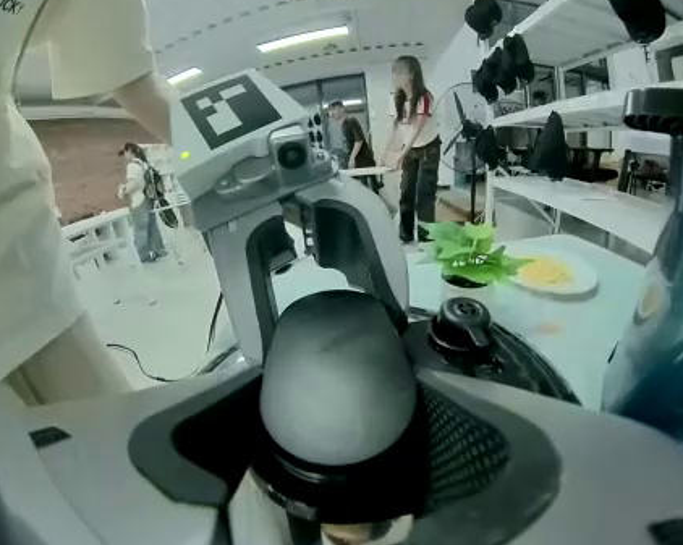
**How far into the scene is point (491,202), counting from the camera? Answer in feet. Just the number.**
4.8

**Guess how far point (115,240) is from the lens. Answer in feet. Just the number.**
5.1

**From the camera's point of view, which is nearer: point (198,346) or point (379,26)?**
point (198,346)

**How far into the scene is point (206,207), counting from the camera? Answer in feet. Just the number.**
0.5

